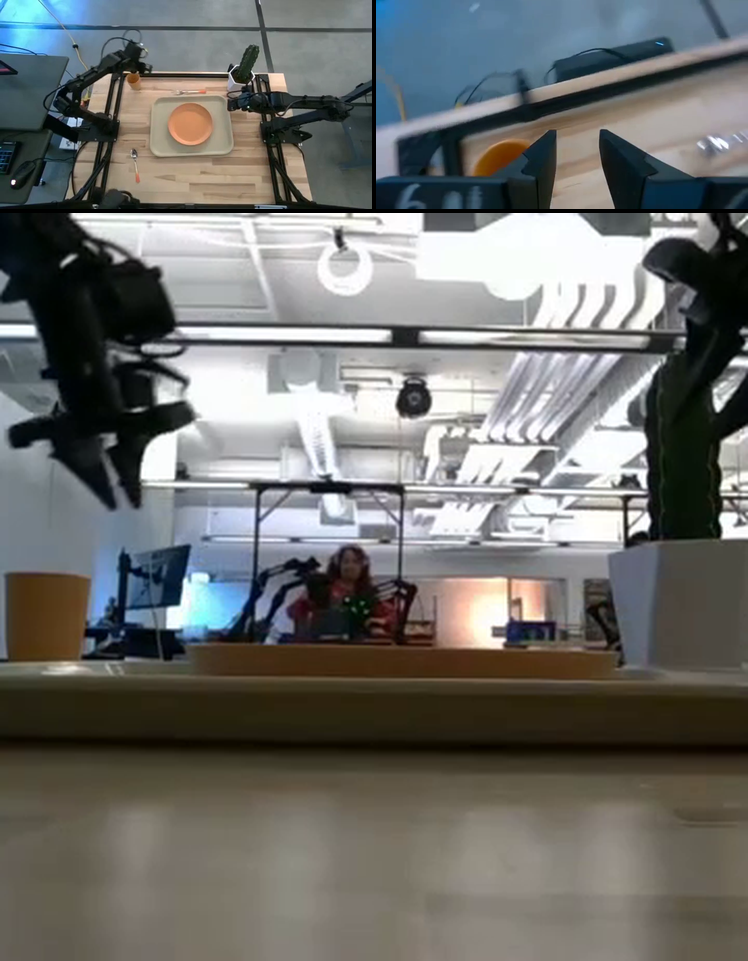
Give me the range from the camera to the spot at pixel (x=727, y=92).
I'd say 11.8 inches.

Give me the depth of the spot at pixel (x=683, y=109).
Roughly 11.6 inches.

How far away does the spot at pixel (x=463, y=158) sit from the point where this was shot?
Estimated at 10.9 inches.

